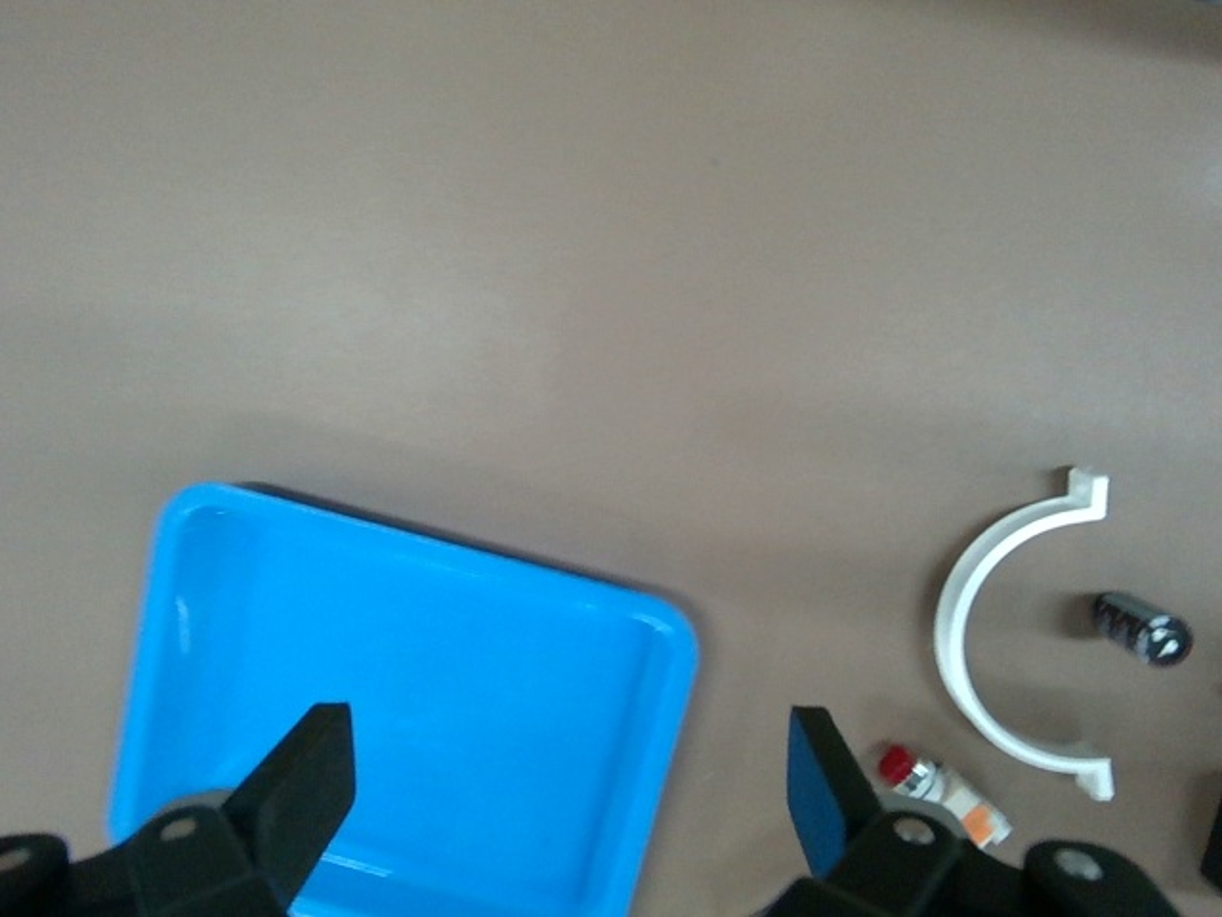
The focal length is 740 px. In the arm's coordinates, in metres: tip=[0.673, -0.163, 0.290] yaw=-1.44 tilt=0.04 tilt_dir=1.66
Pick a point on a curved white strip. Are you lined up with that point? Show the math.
Curved white strip: pixel (1083, 505)
Where the gripper would land: (620, 526)
Gap right in the image: about 0.268 m
Gap up in the image: about 0.013 m
Image right, in the arm's axes = (cos(yaw), sin(yaw)) = (cos(-1.44), sin(-1.44)) = (0.130, -0.991)
Image up, in the arm's axes = (-sin(yaw), cos(yaw)) = (0.991, 0.130)
Move = gap right * image right + gap up * image up = 0.268 * (0.130, -0.991) + 0.013 * (0.991, 0.130) = (0.048, -0.264) m
Goal = tip + move = (0.673, -0.163) + (0.048, -0.264) = (0.721, -0.427) m
Distance to move = sqrt(0.048^2 + (-0.264)^2) = 0.268 m
Lined up (within 0.02 m)? 0.268 >= 0.02, so no
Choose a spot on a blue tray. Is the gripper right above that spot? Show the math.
Blue tray: pixel (516, 688)
Where the gripper would land: (620, 526)
Gap right in the image: about -0.068 m
Gap up in the image: about -0.105 m
Image right, in the arm's axes = (cos(yaw), sin(yaw)) = (cos(-1.44), sin(-1.44)) = (0.130, -0.991)
Image up, in the arm's axes = (-sin(yaw), cos(yaw)) = (0.991, 0.130)
Move = gap right * image right + gap up * image up = -0.068 * (0.130, -0.991) + (-0.105) * (0.991, 0.130) = (-0.113, 0.054) m
Goal = tip + move = (0.673, -0.163) + (-0.113, 0.054) = (0.560, -0.109) m
Distance to move = sqrt((-0.113)^2 + 0.054^2) = 0.125 m
Lined up (within 0.02 m)? 0.125 >= 0.02, so no
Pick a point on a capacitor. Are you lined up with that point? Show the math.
Capacitor: pixel (1131, 621)
Where the gripper would land: (620, 526)
Gap right in the image: about 0.289 m
Gap up in the image: about -0.052 m
Image right, in the arm's axes = (cos(yaw), sin(yaw)) = (cos(-1.44), sin(-1.44)) = (0.130, -0.991)
Image up, in the arm's axes = (-sin(yaw), cos(yaw)) = (0.991, 0.130)
Move = gap right * image right + gap up * image up = 0.289 * (0.130, -0.991) + (-0.052) * (0.991, 0.130) = (-0.014, -0.293) m
Goal = tip + move = (0.673, -0.163) + (-0.014, -0.293) = (0.659, -0.456) m
Distance to move = sqrt((-0.014)^2 + (-0.293)^2) = 0.293 m
Lined up (within 0.02 m)? 0.293 >= 0.02, so no
